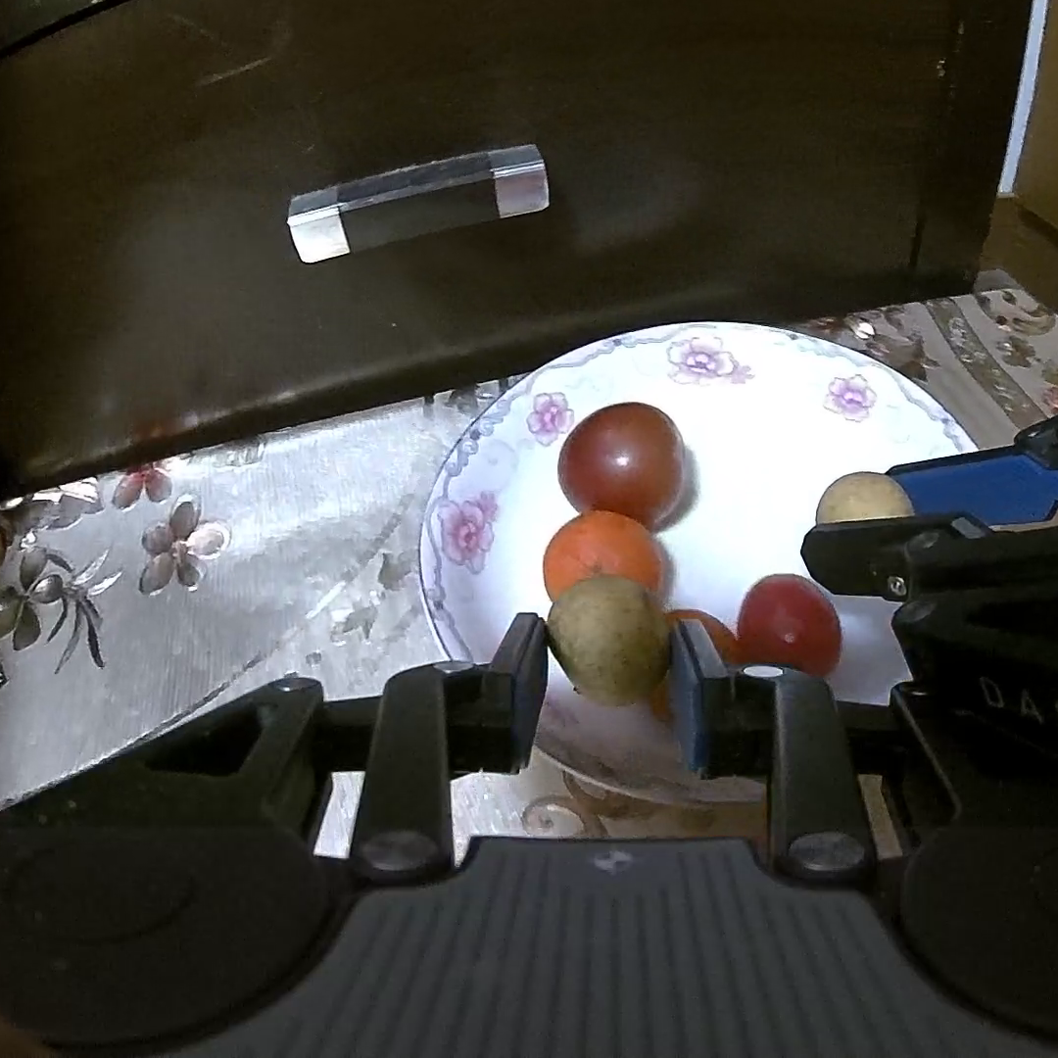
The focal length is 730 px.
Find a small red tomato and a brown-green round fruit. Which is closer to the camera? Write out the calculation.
Small red tomato: pixel (790, 624), depth ≈ 18.8 cm
Brown-green round fruit: pixel (606, 637), depth ≈ 14.2 cm
Comparison: 14.2 < 18.8
Closer to the camera: brown-green round fruit
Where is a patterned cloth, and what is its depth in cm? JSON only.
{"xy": [212, 528], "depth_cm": 25.4}
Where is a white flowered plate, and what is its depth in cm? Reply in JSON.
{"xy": [800, 393], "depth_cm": 26.5}
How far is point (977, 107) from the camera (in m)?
0.269
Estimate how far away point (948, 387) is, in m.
0.293
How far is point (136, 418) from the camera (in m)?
0.265
